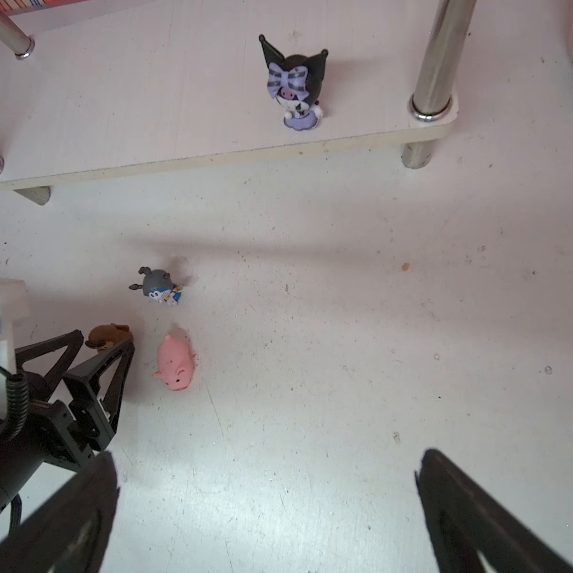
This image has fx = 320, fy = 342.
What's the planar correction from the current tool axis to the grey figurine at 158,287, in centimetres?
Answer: Left 10.8 centimetres, down 5.5 centimetres.
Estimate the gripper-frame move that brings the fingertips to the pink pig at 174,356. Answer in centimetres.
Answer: Left 8.9 centimetres, down 10.7 centimetres, forward 18.5 centimetres.
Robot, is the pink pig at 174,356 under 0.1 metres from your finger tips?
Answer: No.
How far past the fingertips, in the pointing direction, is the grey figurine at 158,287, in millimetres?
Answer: 220 millimetres.
